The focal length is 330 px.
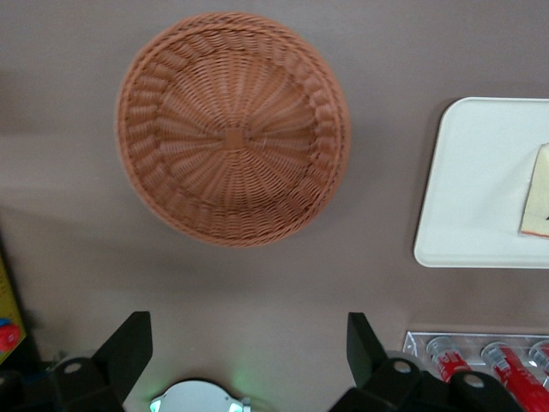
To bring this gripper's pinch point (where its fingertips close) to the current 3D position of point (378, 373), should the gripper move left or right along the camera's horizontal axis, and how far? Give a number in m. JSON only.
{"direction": "right", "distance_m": 0.043}

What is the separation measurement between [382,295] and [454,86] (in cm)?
34.7

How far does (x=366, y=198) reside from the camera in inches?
19.89

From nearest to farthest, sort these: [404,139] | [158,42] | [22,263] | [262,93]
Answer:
[158,42] < [262,93] < [404,139] < [22,263]

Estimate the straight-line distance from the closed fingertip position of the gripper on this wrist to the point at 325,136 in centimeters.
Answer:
31.8

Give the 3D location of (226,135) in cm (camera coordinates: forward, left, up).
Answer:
(45.4, 6.8, 10.3)

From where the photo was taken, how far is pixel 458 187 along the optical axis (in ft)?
1.63

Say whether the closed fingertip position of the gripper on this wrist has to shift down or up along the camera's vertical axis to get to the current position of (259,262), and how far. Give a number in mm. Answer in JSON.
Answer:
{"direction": "down", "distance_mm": 33}

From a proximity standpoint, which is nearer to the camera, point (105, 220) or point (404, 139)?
point (404, 139)

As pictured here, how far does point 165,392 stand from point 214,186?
1.532ft

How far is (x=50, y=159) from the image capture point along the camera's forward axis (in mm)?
480

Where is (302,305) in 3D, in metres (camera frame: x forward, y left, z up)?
(0.588, -0.045, -0.167)

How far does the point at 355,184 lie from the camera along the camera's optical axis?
19.50 inches

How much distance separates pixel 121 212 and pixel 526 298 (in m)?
0.70

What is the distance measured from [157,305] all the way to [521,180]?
621 mm

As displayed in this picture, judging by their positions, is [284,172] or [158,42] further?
[284,172]

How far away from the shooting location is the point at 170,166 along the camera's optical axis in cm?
47.2

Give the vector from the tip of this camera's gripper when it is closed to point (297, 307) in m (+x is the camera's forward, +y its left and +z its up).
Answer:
(0.426, -0.048, -0.120)

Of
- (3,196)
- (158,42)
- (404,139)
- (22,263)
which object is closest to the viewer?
(158,42)

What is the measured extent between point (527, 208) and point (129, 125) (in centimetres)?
58.6

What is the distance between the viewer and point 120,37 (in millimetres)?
416

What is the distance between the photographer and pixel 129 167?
42.9cm

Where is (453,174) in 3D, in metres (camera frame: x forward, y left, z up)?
(0.488, -0.260, 0.053)

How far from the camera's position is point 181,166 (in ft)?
1.55

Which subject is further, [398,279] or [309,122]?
[398,279]

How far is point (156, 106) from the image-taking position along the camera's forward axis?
43.6 cm

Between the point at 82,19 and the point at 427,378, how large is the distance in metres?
0.51
